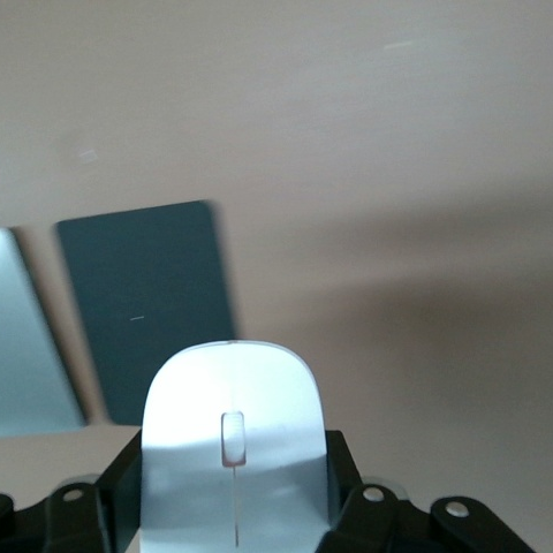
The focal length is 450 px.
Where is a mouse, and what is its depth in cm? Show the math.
Position in the image: (234, 466)
Edge pixels: (141, 446), (325, 446)
Size in pixels = 325 − 141 = 184 px
True size ≈ 5.6 cm
Distance = focal length × true size / size in pixels = 450 × 5.6 / 184 = 13.7 cm
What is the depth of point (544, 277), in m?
0.30
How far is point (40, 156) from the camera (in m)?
0.39
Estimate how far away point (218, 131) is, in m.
0.34
